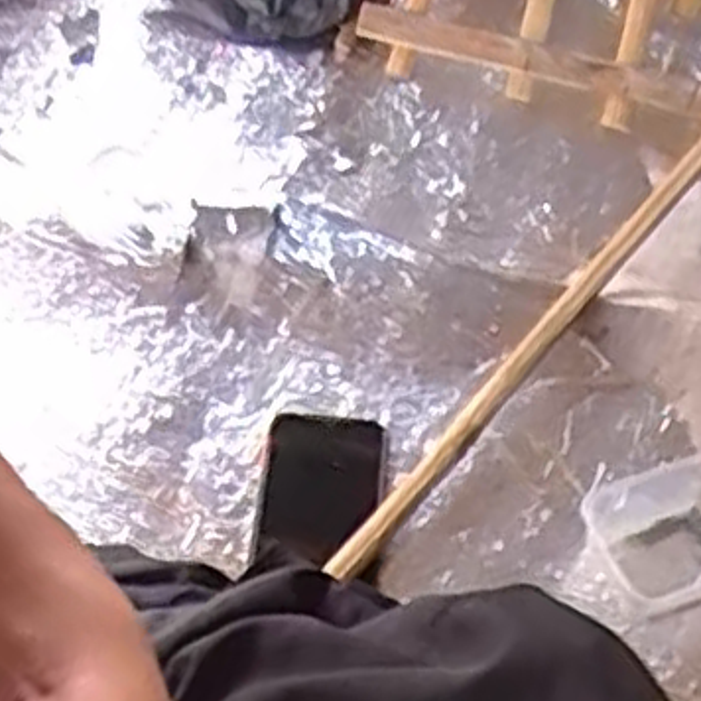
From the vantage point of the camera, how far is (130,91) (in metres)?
1.026

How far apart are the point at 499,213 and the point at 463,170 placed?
0.176 feet

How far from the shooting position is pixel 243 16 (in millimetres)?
1054

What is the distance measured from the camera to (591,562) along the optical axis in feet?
2.444

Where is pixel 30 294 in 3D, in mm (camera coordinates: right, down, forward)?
(-229, -40, 876)

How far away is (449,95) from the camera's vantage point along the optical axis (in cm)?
103.4

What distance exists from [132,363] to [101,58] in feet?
1.084

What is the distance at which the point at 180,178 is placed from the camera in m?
0.913

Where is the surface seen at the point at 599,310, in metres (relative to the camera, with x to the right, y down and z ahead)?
(0.179, -0.029, 0.880)

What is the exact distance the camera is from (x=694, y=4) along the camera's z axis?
40.11 inches

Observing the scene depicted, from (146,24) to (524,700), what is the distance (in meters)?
0.762

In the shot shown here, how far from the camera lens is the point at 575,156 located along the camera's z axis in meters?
0.999

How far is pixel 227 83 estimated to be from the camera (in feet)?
3.368

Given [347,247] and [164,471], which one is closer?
[164,471]

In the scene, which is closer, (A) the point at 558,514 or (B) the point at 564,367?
(A) the point at 558,514

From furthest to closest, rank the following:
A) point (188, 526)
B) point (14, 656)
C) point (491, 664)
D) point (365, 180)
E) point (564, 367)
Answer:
point (365, 180) → point (564, 367) → point (188, 526) → point (491, 664) → point (14, 656)

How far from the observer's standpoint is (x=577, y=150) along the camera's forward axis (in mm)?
1004

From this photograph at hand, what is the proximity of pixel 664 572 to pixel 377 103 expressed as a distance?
46.5 centimetres

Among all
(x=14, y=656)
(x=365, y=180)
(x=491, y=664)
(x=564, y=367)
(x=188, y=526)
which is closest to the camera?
(x=14, y=656)

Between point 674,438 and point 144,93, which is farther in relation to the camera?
point 144,93

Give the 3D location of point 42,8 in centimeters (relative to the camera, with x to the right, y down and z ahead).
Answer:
(-27.3, -30.2, 106.9)

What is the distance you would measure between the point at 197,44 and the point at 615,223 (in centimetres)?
39.0

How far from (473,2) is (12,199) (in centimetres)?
52.1
